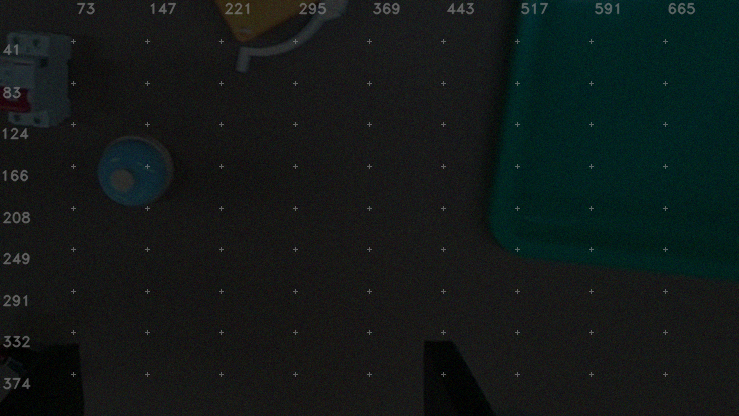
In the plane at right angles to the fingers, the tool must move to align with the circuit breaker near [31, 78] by one hundred ninety-three millimetres left and sixty-nine millimetres up.
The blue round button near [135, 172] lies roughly three hundred sixty-nine millimetres from the fingertips.
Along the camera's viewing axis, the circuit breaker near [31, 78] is four hundred seventy-five millimetres out.
